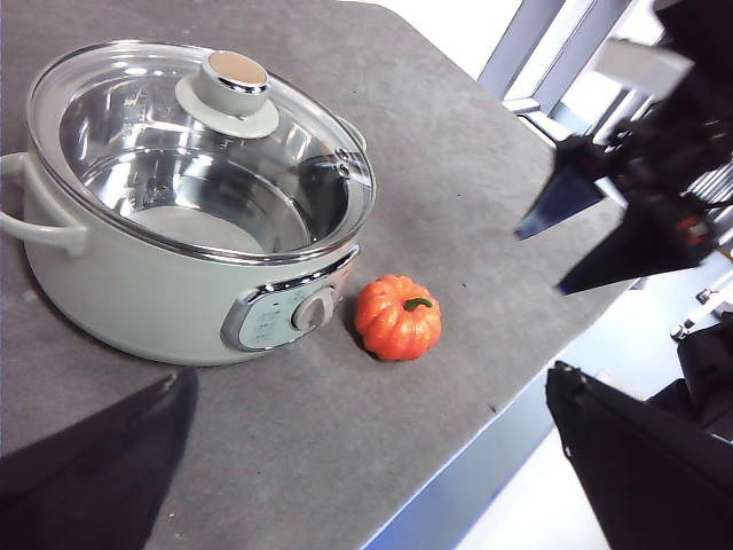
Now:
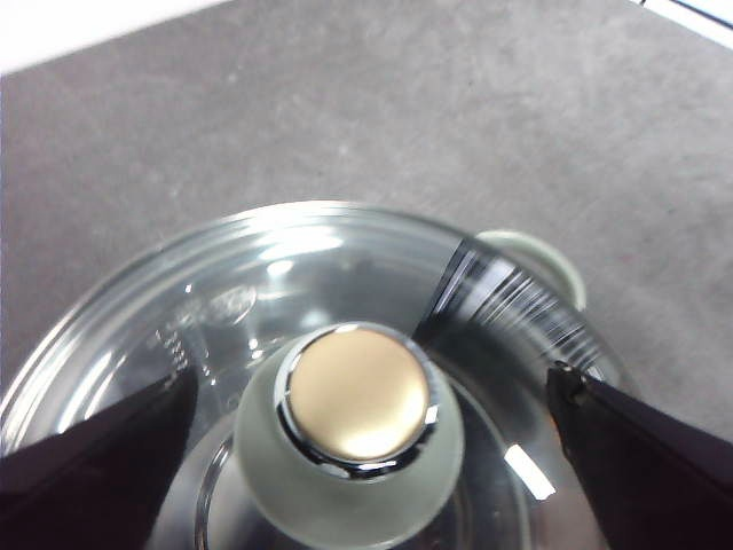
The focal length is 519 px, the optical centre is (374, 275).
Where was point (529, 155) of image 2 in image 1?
[380, 140]
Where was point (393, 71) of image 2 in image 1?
[303, 67]
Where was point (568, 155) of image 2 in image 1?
[405, 148]
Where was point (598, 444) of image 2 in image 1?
on the gripper
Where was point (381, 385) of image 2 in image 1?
[247, 79]
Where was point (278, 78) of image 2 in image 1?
[220, 42]
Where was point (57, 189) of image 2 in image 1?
[41, 49]
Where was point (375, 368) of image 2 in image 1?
[245, 74]
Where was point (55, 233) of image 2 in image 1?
[34, 71]
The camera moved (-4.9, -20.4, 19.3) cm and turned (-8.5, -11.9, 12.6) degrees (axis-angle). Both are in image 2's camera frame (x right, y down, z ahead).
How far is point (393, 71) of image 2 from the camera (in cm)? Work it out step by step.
In image 1: (303, 67)
Lens distortion: small
Corrected for the turn = (303, 67) rotated by (8.5, 11.9, -12.6) degrees = (355, -14)
Parallax in y = -14 - 71 = -85 px
Pixels from centre = -14 - 275 = -289 px
Depth = (focal length · move down - pixels from centre · move ahead) / parallax = (519 · (-20.4) - (-289) · 19.3) / (-85) = (-10587.6 - (-5577.7)) / (-85) = -5009.9 / (-85) = 58.9 cm
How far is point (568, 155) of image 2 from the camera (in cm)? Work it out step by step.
In image 1: (405, 148)
Lens distortion: small
Corrected for the turn = (405, 148) rotated by (8.5, 11.9, -12.6) degrees = (480, 41)
Parallax in y = 41 - 155 = -114 px
Pixels from centre = 41 - 275 = -234 px
Depth = (focal length · move down - pixels from centre · move ahead) / parallax = (519 · (-20.4) - (-234) · 19.3) / (-114) = (-10587.6 - (-4516.2)) / (-114) = -6071.4 / (-114) = 53.3 cm
